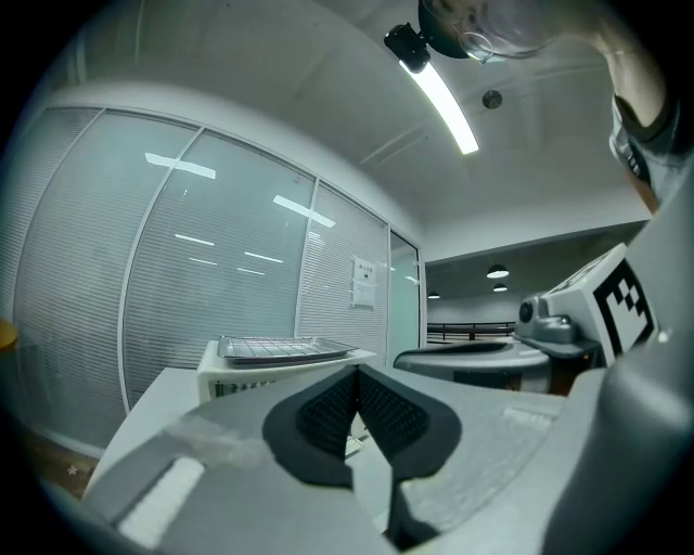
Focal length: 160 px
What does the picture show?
It shows a gripper's view of an indoor room with glass partitions, a metal tray with a rack on a white appliance, and lights overhead.
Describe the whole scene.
A wide fisheye view looks past a gripper with dark textured fingers into an indoor room. A metal tray with a wire rack rests on a white appliance in front of a wall of glass panels. Another gripper-like device with a marker is on the right, and ceiling lights shine above.
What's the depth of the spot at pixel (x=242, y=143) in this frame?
Approximately 35.9 in.
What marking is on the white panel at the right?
It has a black and white square marker with a blocky pattern.
